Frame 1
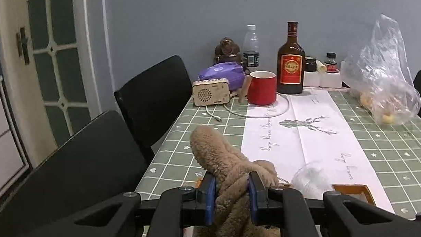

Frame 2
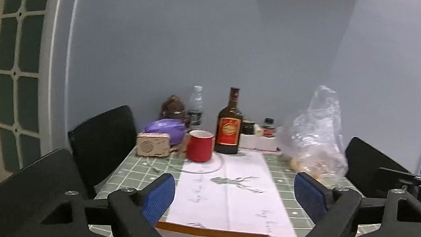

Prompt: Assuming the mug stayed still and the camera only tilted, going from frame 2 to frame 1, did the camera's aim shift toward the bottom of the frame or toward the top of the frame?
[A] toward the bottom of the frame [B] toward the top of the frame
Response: [A]

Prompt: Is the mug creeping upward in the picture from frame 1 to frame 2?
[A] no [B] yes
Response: [A]

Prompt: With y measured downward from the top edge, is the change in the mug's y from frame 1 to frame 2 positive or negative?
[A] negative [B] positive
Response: [B]

